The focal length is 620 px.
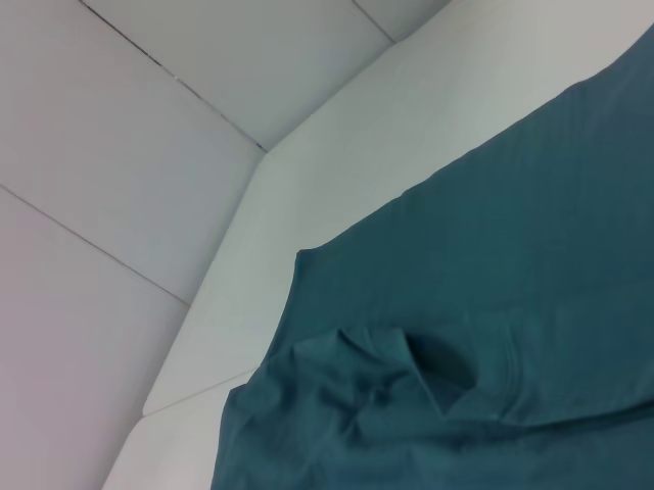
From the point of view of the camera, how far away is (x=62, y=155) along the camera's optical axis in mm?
1001

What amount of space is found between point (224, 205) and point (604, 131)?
2.749 ft

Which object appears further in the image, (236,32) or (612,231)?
(236,32)

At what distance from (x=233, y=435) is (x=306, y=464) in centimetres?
14.7

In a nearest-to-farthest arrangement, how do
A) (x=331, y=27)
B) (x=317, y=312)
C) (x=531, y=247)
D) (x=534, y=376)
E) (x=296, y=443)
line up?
(x=534, y=376) < (x=531, y=247) < (x=296, y=443) < (x=317, y=312) < (x=331, y=27)

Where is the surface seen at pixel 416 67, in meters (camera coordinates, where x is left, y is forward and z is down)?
(-0.120, 0.890, -0.258)

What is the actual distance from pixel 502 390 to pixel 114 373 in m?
0.743

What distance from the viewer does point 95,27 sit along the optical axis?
1.085m

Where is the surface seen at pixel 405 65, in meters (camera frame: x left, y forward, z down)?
(-0.109, 0.931, -0.273)

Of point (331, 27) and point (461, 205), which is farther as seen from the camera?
point (331, 27)

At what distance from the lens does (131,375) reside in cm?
98.8

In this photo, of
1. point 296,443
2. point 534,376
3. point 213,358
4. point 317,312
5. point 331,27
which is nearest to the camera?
point 534,376

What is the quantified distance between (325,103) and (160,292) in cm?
46.0

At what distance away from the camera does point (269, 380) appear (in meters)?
0.650

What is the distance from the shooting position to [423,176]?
2.148ft

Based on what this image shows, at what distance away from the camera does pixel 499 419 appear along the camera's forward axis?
14.77 inches

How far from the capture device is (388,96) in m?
0.908

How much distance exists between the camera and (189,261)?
1.110 m

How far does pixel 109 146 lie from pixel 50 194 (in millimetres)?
137

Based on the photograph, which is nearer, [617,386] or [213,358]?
[617,386]

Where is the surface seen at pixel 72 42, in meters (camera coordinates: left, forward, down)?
(0.439, 1.055, -0.347)

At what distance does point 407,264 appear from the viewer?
0.571 metres

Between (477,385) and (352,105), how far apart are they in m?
0.704
